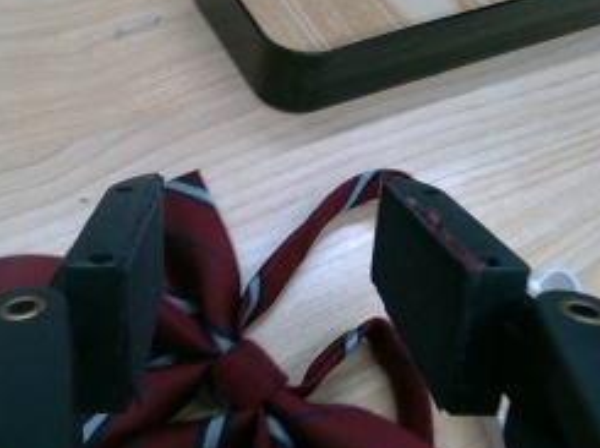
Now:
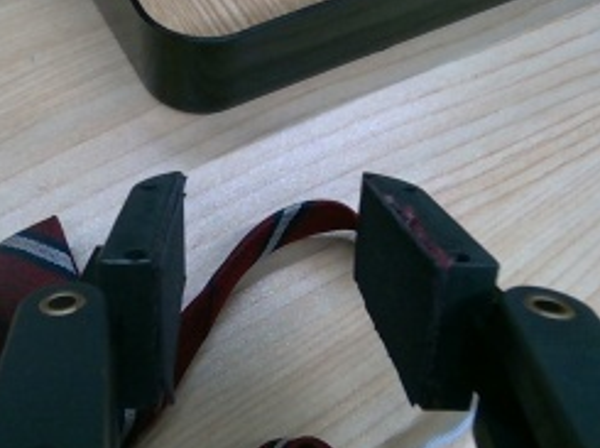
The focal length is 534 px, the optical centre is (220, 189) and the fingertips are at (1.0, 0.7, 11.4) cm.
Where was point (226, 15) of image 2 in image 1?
[316, 42]
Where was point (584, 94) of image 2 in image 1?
out of view
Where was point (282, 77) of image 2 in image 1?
[357, 90]
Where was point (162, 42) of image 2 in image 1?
[273, 57]
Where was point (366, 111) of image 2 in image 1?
[422, 117]
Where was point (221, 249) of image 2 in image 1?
[307, 208]
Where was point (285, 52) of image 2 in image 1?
[362, 68]
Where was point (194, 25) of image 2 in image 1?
[297, 46]
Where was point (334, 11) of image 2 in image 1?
[398, 42]
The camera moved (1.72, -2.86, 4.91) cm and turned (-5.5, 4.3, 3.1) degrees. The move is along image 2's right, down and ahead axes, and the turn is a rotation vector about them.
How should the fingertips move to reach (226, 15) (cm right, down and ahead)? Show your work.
Same point in image 1: (316, 42)
Lens distortion: small
Without the rotation = (316, 42) rotated by (5.5, -4.3, -3.1) degrees = (268, -17)
Parallax in x = 268 − 226 = 42 px
Pixels from centre = 268 − 220 = 48 px
Depth = (focal length × move right − pixels from centre × move ahead) / parallax = (534 × 1.72 − 48 × 4.91) / 42 = (918.48 − 235.68) / 42 = 682.8 / 42 = 16.3 cm
Right of the camera = (x − centre x) × depth / focal length = (226 − 220) × 16.3 / 534 = 0.2 cm
Down from the camera = (y − centre y) × depth / focal length = (15 − 189) × 16.3 / 534 = -5.3 cm
From the fingertips = (right, down, depth) − fingertips = (0.2, -5.3, 16.3) − (1.0, 0.7, 11.4) = (-0.8, -6.0, 4.9) cm
Between the fingers? no
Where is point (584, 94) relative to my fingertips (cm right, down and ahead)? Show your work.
Same point in image 1: out of view, so can't triangulate
Depth by eye ≈ 17.4 cm
Right of the camera = (x − centre x) × depth / focal length = (584 − 220) × 17.4 / 534 = 11.9 cm
Down from the camera = (y − centre y) × depth / focal length = (94 − 189) × 17.4 / 534 = -3.1 cm
From the fingertips = (right, down, depth) − fingertips = (11.9, -3.1, 17.4) − (1.0, 0.7, 11.4) = (10.9, -3.8, 6.0) cm
Between the fingers? no
